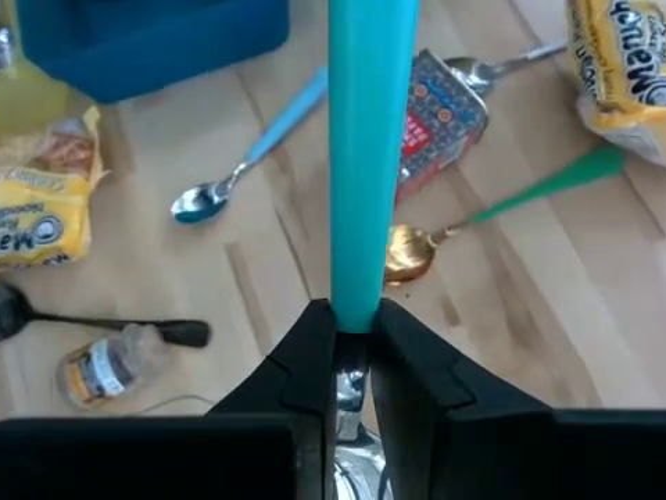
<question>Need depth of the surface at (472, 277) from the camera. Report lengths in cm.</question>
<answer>30.2 cm</answer>
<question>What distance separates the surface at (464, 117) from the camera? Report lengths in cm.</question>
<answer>27.8 cm</answer>
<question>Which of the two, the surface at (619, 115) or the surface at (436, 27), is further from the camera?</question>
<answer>the surface at (436, 27)</answer>
